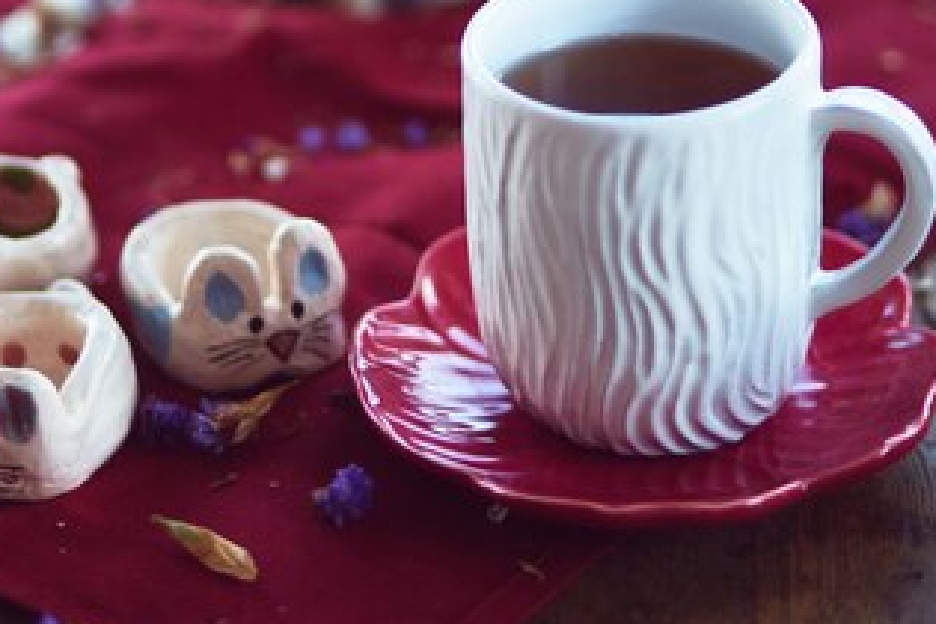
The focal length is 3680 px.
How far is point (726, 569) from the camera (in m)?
0.838
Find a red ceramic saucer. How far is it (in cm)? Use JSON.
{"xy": [589, 485], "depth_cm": 83.9}
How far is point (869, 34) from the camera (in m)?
1.063
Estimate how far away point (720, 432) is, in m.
0.846
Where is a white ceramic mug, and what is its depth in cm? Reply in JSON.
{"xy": [664, 209], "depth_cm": 81.5}
